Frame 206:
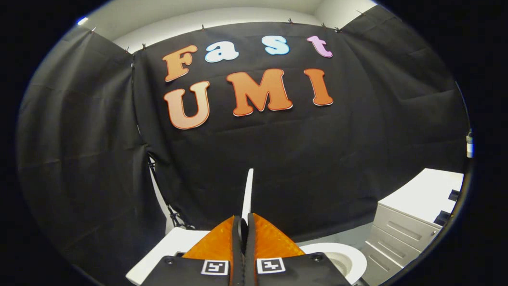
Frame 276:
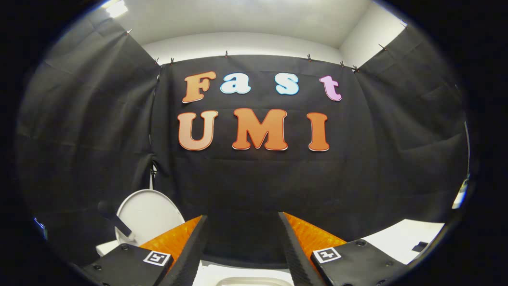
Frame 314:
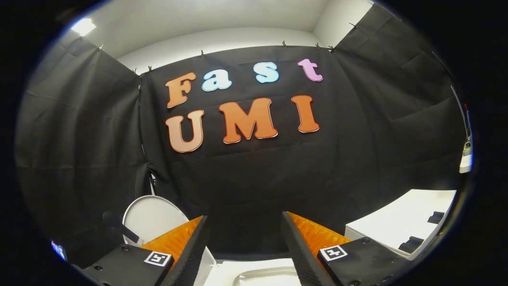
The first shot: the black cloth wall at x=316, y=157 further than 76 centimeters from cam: Yes.
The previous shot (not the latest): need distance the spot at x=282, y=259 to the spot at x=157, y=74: Approx. 229.2 centimeters.
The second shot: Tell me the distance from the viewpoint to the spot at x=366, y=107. Approx. 117.7 centimeters.
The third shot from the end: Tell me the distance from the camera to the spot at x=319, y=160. Approx. 104.4 centimeters.
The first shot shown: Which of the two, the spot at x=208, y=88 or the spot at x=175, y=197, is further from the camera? The spot at x=175, y=197.
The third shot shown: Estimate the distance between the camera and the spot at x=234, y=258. Approx. 105.6 centimeters.
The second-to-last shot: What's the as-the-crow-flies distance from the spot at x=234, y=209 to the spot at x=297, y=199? Approx. 46.9 centimeters.
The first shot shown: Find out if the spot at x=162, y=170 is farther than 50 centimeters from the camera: Yes.
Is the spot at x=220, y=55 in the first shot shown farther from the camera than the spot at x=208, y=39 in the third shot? No.
